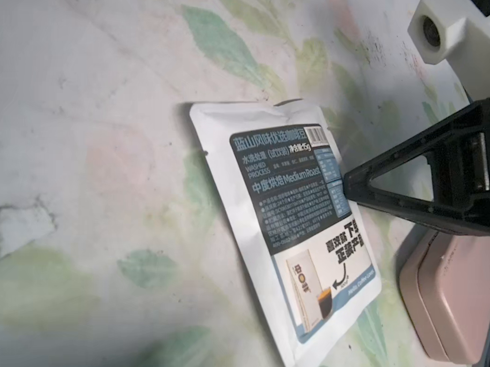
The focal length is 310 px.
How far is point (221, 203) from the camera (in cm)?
13.8
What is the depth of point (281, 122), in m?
0.17
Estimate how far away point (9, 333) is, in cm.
8.4
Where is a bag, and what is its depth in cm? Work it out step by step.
Location: (274, 158)
Edges: (252, 103), (339, 338)
Size in pixels = sqrt((339 - 252)**2 + (338 - 103)**2) = 251 px
Real size ~ 12.2 cm
Depth = focal length * real size / size in pixels = 310 * 12.2 / 251 = 15.1 cm
